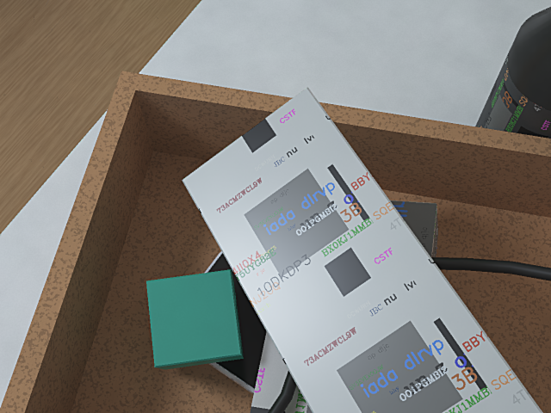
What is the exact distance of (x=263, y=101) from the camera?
17.16 inches

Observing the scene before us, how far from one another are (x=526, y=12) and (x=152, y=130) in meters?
0.310

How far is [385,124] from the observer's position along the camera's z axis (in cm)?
42.8

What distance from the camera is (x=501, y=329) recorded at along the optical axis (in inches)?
17.52

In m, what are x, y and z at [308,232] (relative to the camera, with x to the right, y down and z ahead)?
(0.015, 0.012, 0.329)

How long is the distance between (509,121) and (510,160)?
24 millimetres

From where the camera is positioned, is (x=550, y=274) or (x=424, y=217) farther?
(x=424, y=217)

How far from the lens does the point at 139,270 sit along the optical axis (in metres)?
0.463

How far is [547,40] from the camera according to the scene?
0.385 meters

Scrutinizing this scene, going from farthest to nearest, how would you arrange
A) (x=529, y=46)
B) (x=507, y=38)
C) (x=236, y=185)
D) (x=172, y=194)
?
(x=507, y=38) → (x=172, y=194) → (x=529, y=46) → (x=236, y=185)

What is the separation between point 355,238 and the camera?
32.0cm

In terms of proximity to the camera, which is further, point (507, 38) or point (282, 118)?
point (507, 38)

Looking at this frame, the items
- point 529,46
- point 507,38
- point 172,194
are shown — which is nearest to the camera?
point 529,46

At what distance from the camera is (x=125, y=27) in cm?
137.9

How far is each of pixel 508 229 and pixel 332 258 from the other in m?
0.202

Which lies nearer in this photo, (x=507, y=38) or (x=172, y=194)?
(x=172, y=194)

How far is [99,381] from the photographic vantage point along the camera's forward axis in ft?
1.414

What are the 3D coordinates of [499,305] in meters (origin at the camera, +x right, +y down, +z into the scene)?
(0.142, 0.062, 0.452)

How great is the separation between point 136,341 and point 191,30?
249 millimetres

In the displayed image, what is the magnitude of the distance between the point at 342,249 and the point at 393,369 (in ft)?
0.187

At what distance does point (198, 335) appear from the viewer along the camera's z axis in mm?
386

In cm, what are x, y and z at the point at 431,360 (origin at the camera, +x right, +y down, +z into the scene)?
(6.4, 6.3, 29.3)

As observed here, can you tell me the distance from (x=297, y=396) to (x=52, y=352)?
0.431 feet
